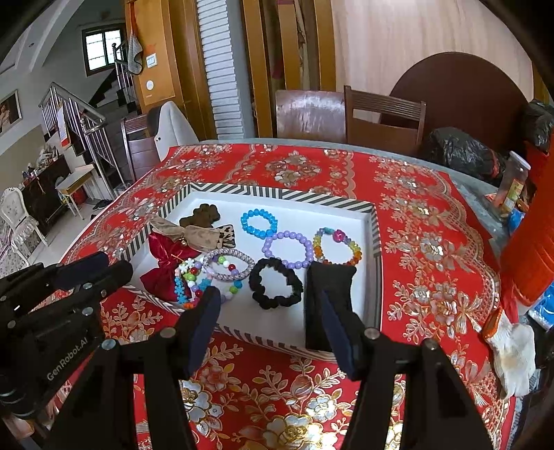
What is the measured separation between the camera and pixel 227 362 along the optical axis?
0.182 metres

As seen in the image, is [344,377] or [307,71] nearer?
[344,377]

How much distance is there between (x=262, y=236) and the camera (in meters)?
0.298

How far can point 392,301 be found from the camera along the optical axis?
211mm

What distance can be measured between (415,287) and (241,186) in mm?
305

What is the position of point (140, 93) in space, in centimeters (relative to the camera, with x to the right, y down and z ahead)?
(-82.3, -92.7, 95.4)

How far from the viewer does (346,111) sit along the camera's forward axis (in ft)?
2.485

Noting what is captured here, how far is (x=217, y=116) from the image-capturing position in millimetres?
1088

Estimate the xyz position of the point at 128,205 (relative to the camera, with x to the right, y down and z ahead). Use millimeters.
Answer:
(-332, -75, 425)

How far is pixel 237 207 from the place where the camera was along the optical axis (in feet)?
1.182

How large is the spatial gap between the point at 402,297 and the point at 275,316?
0.157 meters

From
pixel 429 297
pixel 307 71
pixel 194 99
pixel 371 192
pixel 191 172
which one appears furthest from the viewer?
pixel 194 99

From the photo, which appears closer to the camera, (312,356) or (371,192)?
(312,356)

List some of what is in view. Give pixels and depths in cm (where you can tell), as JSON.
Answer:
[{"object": "black scrunchie", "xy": [256, 277], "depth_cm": 24.5}, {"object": "blue bead bracelet", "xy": [244, 223]}, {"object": "red pouch", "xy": [162, 262], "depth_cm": 25.2}, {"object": "white glove", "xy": [512, 350]}, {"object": "black block", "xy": [329, 280], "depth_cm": 21.1}]

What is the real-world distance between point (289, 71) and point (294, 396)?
1154mm

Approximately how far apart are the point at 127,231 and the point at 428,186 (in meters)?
0.665

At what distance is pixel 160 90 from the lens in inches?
36.29

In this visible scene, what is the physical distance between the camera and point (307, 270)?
0.791ft
